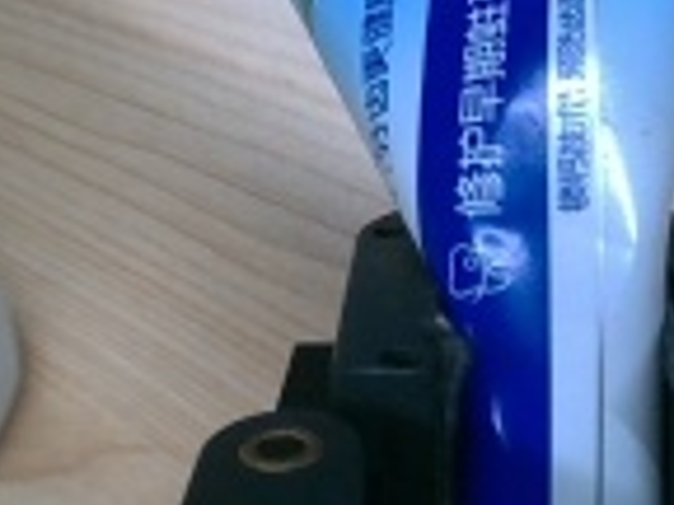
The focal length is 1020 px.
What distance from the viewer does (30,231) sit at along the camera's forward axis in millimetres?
186

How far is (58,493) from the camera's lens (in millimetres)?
173

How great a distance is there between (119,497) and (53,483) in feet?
0.038

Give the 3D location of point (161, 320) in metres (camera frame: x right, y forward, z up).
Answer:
(-0.029, 0.176, -0.011)

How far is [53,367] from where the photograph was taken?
7.02 inches

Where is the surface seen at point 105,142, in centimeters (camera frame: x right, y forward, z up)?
(-4.0, 18.7, 2.0)

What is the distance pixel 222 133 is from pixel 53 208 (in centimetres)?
3.3

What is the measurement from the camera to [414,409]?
0.076m

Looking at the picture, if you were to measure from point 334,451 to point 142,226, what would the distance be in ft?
0.378

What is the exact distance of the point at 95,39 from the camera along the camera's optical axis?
0.192 meters

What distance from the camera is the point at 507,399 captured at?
0.081m

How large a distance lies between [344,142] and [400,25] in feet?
0.298

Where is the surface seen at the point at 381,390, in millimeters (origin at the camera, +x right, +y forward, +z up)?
(4, 76, -10)

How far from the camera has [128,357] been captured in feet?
0.577

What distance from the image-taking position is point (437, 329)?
82 mm

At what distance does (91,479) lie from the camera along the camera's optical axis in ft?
0.565
